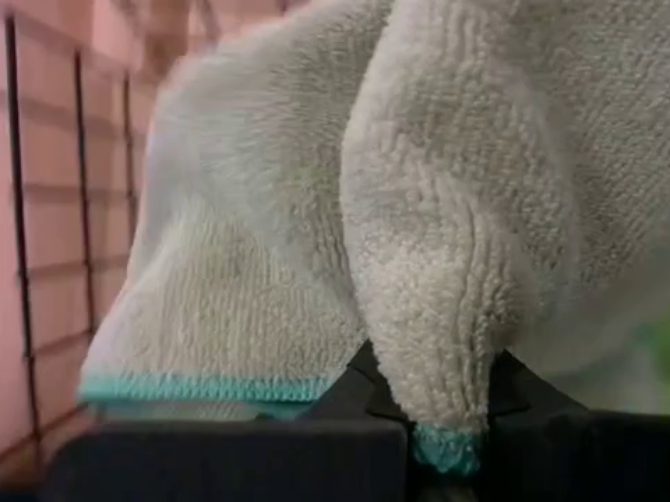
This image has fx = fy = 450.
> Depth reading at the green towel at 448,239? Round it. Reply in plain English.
The green towel at 448,239 has a depth from the camera of 8 cm.
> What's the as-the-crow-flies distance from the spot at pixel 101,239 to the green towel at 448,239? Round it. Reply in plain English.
The distance from the spot at pixel 101,239 to the green towel at 448,239 is 21 cm.
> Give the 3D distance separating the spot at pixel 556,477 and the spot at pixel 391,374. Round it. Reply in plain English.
From the spot at pixel 556,477 to the spot at pixel 391,374 it is 3 cm.
